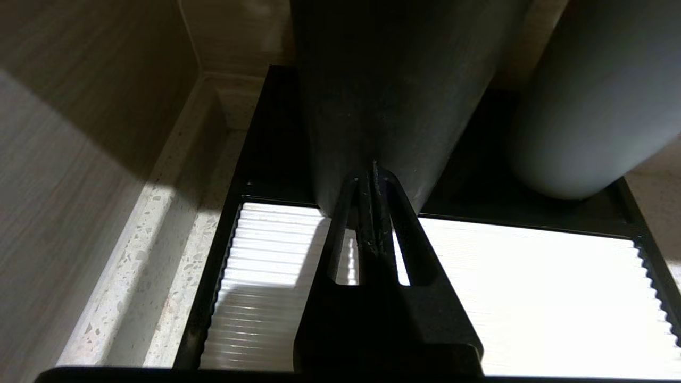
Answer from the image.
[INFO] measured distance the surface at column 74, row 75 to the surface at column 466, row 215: 0.183m
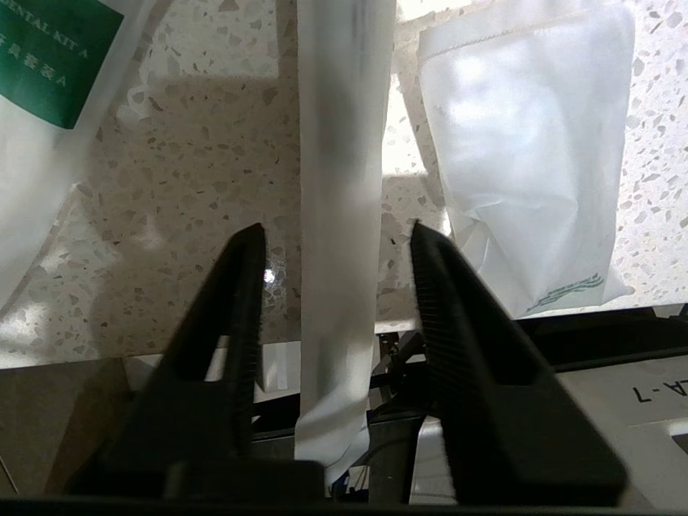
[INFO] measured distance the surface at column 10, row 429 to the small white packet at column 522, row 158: 0.777m
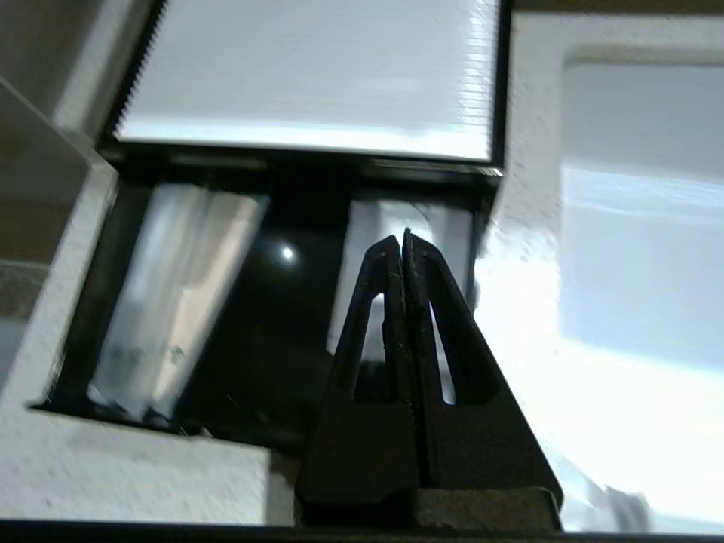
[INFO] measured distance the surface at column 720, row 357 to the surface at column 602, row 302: 0.095m
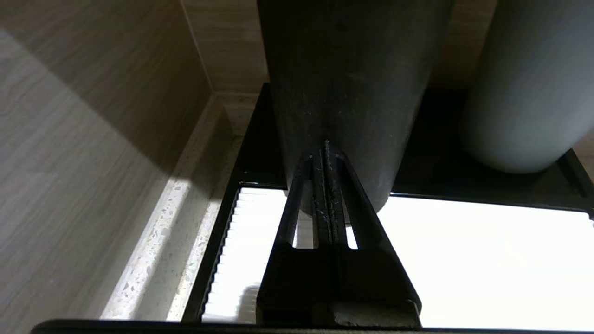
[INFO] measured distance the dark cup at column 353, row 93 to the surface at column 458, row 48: 0.164m
